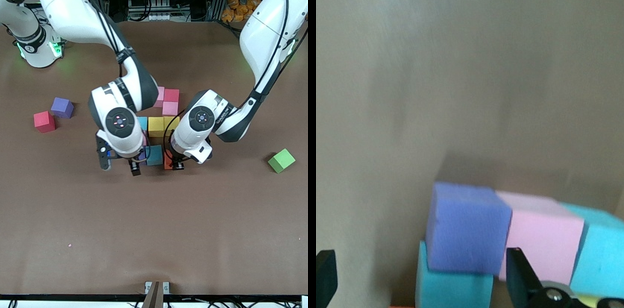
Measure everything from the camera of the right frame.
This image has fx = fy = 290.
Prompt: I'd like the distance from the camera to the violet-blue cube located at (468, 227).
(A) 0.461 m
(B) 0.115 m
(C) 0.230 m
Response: (C)

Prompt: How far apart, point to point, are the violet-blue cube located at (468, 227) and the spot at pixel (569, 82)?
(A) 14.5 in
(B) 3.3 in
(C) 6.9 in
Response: (C)

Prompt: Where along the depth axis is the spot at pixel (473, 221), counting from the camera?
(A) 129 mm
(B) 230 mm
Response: (B)

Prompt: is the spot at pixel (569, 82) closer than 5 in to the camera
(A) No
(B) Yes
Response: (A)

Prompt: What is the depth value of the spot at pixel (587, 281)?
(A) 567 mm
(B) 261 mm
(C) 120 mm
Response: (B)

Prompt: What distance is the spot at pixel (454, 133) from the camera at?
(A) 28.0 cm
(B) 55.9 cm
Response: (A)

